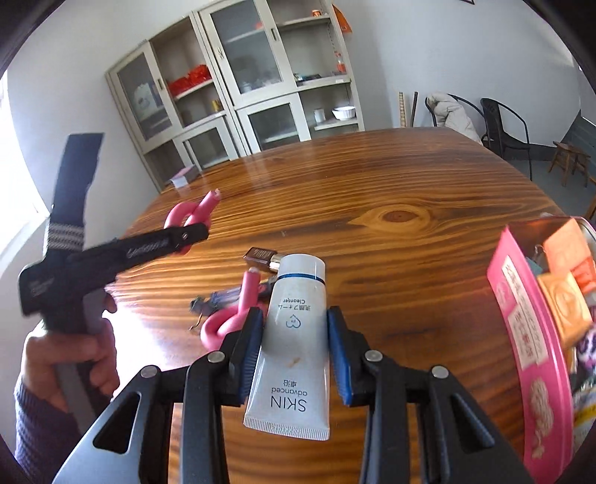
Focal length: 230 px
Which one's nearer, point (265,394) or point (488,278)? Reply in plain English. Point (265,394) and point (488,278) differ in depth, and the closer of them is point (265,394).
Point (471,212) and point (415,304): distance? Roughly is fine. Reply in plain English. The estimated distance from point (415,304) to point (471,212) is 7 inches.
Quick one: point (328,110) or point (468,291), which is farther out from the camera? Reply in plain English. Between point (468,291) and point (328,110), the greater distance from the camera belongs to point (328,110).
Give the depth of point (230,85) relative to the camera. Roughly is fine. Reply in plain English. The z-distance from the camera to point (230,85) is 45 inches.
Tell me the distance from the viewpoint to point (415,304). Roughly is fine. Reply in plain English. As far as I can tell, point (415,304) is 7 inches from the camera.
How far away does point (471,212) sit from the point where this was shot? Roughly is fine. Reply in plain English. Seen from the camera, point (471,212) lies at a depth of 9 inches.
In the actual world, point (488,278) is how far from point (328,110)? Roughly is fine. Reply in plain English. As the crow flies, point (488,278) to point (328,110) is 69 inches.
